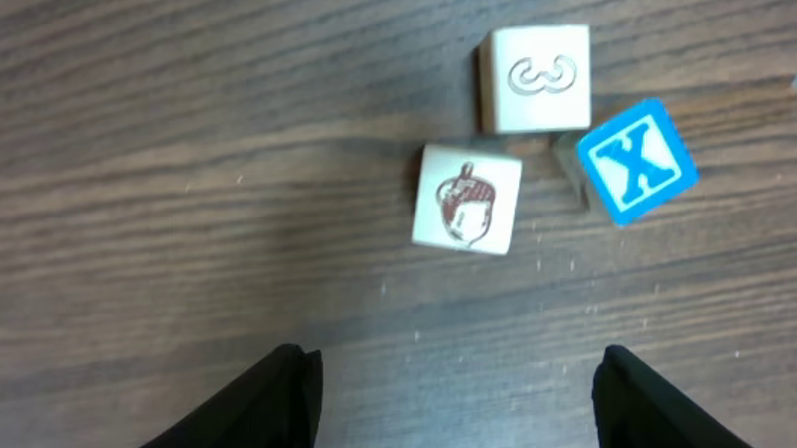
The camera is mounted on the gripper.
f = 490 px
The distance separating the white cube at column 467, row 193 from the fingertips is 6.5 centimetres.
From the fingertips, the distance to the blue-faced cube at column 631, row 153 comes to 9.4 centimetres.
